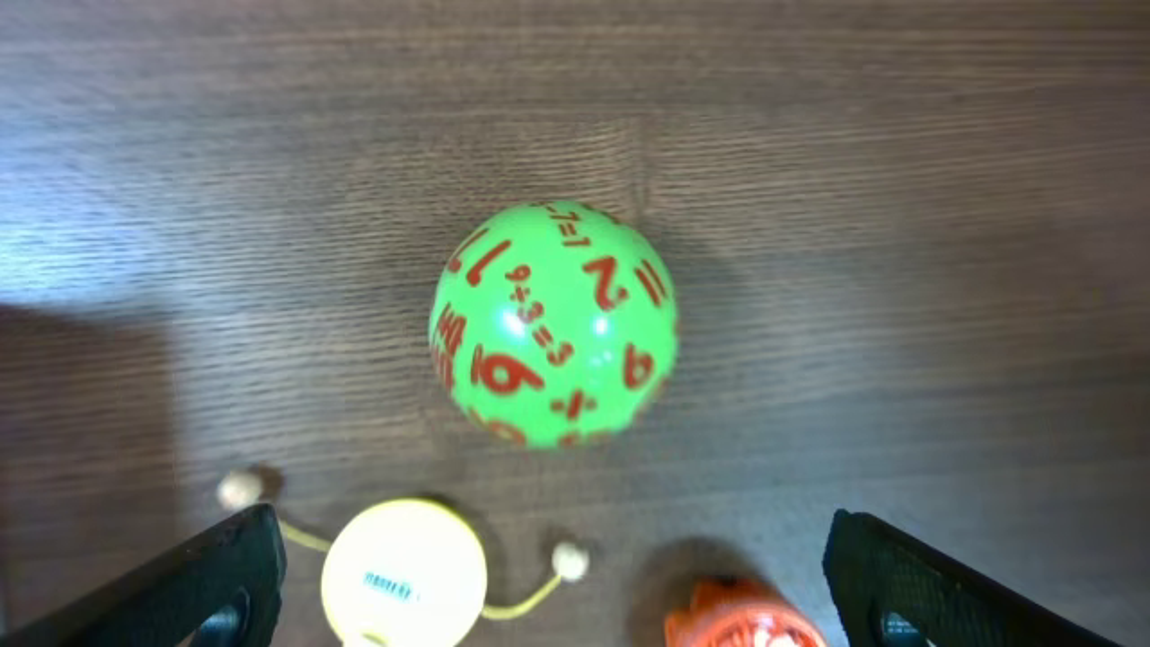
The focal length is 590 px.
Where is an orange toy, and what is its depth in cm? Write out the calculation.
Position in the image: (741, 617)
Endpoints: (672, 613), (800, 613)
Size in the image = 800 - 672 = 128 px
Actual size ≈ 4.0 cm
Depth = focal length × actual size / size in the image = 590 × 4.0 / 128 = 18.4 cm
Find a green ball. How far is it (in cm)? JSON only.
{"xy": [552, 338], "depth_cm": 12.5}
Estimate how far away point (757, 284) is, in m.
0.199
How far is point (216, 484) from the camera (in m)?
0.182
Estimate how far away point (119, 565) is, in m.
0.179
